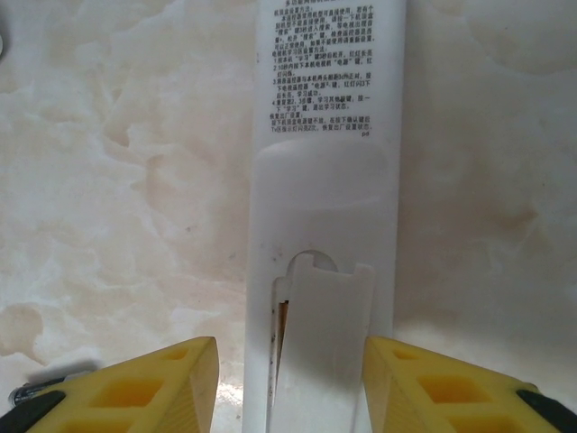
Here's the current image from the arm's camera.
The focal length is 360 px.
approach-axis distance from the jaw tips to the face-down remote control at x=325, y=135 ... 4.0 cm
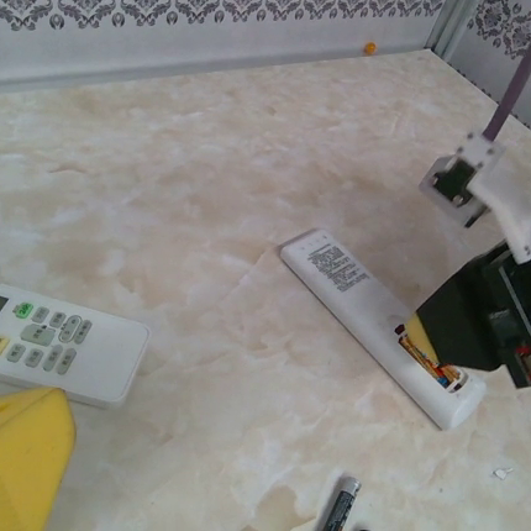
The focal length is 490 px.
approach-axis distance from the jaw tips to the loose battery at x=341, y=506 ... 11.1 cm
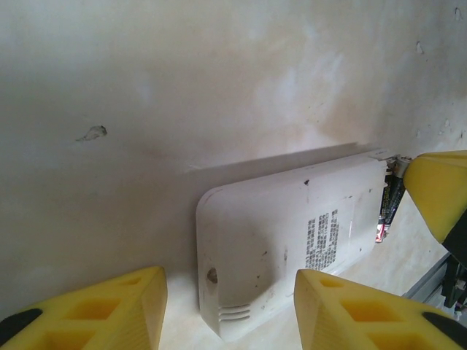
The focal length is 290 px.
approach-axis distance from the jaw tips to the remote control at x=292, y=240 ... 1.2 cm
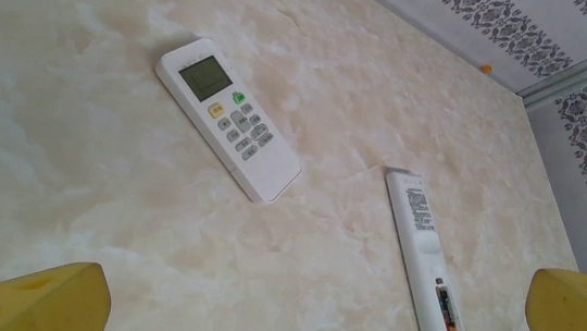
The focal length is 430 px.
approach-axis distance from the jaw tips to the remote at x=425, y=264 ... 23.5 cm
